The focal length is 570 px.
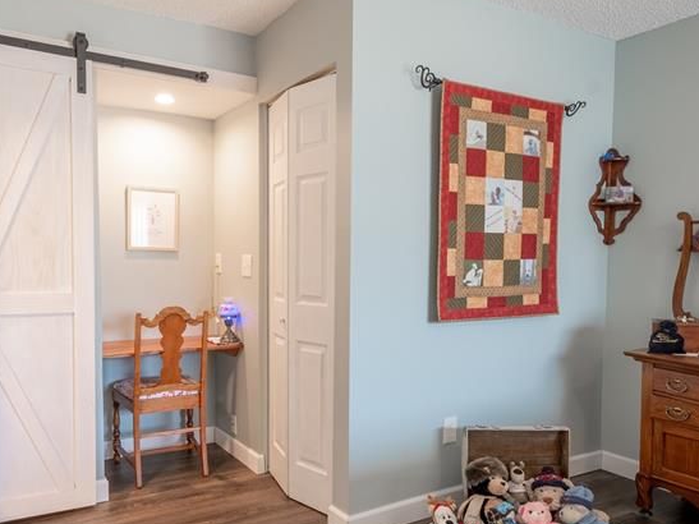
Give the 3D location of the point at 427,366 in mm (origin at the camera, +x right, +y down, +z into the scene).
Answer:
(381, 538, 2975)

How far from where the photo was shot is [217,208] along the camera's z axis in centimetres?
398

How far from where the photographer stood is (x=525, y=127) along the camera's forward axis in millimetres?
3272

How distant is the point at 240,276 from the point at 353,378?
132 centimetres

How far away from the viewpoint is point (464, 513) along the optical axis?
2.67m

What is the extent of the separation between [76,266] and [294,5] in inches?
71.2

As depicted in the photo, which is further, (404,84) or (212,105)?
(212,105)

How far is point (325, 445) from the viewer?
2.86 metres

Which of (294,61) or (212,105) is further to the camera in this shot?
(212,105)

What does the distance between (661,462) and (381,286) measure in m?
1.69

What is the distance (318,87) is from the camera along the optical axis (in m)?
2.90

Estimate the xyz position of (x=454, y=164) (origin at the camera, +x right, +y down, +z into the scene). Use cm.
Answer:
(50, -49, 296)

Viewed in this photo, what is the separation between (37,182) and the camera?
2.68 metres

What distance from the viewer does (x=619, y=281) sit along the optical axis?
12.3 feet

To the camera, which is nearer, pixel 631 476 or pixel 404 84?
pixel 404 84

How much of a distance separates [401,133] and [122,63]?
1.53m

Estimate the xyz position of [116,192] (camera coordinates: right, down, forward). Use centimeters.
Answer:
(-157, -47, 366)

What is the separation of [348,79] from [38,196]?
5.32ft

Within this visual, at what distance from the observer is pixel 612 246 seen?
3.80 m

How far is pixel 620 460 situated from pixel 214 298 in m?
2.85

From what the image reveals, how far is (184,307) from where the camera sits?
395 centimetres
